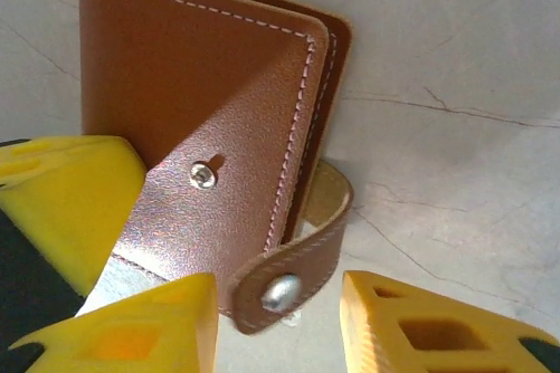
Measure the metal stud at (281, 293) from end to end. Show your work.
True size ≈ 1.0 cm
Endpoints: (271, 311), (292, 275)
Size in the image = sqrt((292 - 271)^2 + (311 - 275)^2) = 42 px
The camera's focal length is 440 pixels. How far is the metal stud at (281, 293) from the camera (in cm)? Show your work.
Depth = focal length * true size / size in the image = 440 * 1.0 / 42 = 10.5 cm
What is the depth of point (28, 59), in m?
0.161
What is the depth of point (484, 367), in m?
0.058
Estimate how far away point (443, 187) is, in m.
0.117
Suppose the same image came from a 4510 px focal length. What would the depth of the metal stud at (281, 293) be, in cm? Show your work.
Depth = focal length * true size / size in the image = 4510 * 1.0 / 42 = 107.4 cm
